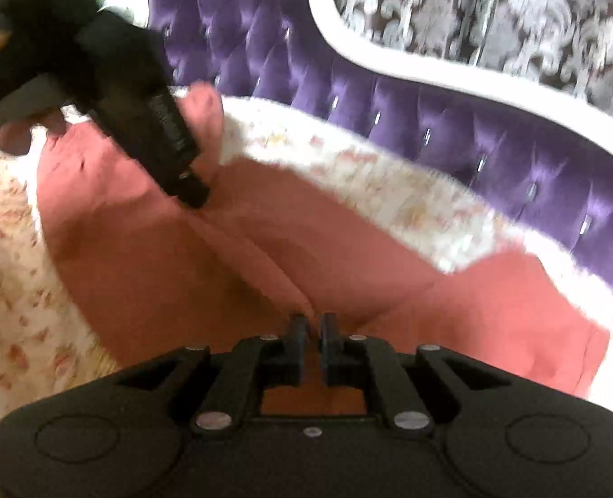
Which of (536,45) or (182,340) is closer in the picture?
(182,340)

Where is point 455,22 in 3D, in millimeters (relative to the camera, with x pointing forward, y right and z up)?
(439, 256, 392)

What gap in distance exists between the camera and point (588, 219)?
0.350 m

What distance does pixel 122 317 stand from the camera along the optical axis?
203mm

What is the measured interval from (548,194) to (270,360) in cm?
47.3

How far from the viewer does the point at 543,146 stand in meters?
0.374

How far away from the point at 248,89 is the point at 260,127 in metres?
0.226

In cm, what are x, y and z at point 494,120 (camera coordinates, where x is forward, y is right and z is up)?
(41.5, 27.9, 19.0)

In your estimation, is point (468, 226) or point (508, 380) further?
point (468, 226)

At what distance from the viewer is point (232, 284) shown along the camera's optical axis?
234 millimetres

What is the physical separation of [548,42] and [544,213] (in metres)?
0.270

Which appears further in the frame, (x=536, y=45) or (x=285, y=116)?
(x=285, y=116)

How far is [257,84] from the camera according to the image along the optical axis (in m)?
0.672

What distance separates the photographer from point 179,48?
0.662m

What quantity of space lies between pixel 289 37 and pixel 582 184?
2.014 ft

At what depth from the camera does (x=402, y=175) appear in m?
0.458

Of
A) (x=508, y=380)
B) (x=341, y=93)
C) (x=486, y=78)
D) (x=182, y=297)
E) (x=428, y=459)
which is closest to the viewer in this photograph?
(x=428, y=459)

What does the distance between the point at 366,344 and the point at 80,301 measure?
0.219 metres

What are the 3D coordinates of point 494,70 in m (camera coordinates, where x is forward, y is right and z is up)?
(0.429, 0.307, 0.292)

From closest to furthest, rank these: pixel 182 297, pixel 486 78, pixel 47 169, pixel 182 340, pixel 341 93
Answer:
pixel 182 340
pixel 182 297
pixel 47 169
pixel 486 78
pixel 341 93

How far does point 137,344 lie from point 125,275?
0.201 ft

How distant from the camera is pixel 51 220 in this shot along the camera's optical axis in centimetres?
25.2

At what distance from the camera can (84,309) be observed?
0.204 m
